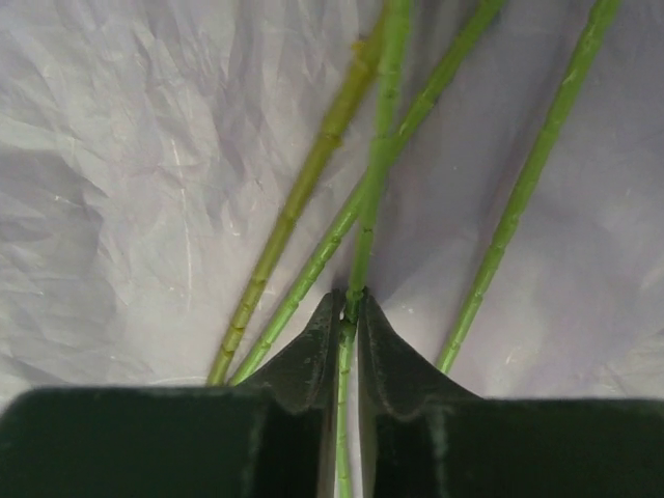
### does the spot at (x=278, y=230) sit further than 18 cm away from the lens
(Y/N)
N

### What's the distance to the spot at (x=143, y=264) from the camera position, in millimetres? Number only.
144

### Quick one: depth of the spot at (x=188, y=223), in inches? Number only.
5.4

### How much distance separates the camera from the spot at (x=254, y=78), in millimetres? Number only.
112

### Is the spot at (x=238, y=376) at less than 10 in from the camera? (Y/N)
Y

